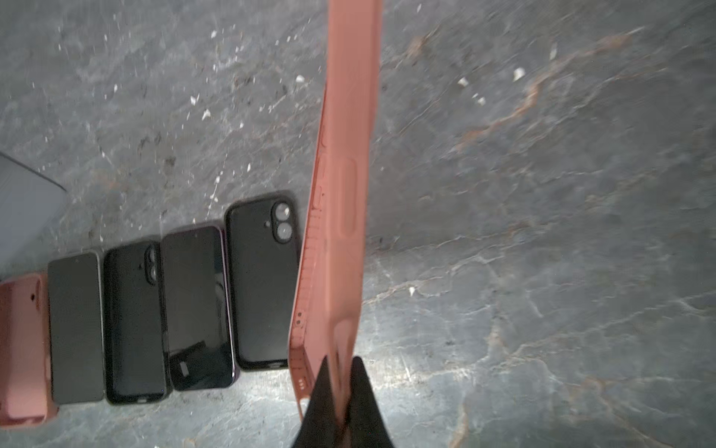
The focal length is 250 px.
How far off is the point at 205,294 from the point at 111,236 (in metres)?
0.14

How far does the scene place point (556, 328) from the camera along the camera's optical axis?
0.659 ft

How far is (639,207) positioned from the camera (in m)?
0.20

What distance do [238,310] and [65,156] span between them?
293mm

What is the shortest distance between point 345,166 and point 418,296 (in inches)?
7.42

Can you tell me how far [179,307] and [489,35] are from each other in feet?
1.28

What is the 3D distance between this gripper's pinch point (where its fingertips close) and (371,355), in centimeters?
14.3

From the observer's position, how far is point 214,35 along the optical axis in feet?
0.94

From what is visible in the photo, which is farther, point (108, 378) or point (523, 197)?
point (108, 378)

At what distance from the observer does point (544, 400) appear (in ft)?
0.65

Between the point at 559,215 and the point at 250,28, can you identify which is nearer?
the point at 559,215

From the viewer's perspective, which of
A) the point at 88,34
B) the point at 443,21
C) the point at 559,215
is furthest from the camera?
the point at 88,34

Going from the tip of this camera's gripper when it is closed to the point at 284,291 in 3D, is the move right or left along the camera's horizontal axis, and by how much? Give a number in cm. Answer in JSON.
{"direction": "left", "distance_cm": 5.4}

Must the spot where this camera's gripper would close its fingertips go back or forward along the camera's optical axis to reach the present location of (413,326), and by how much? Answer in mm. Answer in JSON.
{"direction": "forward", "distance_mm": 125}

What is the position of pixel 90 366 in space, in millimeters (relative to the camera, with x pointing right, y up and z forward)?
(-265, -139, 263)

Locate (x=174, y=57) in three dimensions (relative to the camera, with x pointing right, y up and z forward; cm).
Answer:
(-19.7, 18.4, 29.4)

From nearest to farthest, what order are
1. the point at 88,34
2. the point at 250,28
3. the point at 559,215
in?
the point at 559,215, the point at 250,28, the point at 88,34

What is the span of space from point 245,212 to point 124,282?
0.15m

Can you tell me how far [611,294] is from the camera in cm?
19.7

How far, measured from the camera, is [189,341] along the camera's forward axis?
24.8 cm

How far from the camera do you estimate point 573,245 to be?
20.5 centimetres

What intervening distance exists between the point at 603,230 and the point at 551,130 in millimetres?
88

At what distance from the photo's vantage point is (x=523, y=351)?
203 mm

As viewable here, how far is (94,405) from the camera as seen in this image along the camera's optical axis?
0.867 feet

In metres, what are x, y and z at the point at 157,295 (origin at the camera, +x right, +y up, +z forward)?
(-0.193, -0.069, 0.261)

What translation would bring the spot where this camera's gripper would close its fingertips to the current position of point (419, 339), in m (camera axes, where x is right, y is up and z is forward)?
(0.068, -0.043, 0.123)
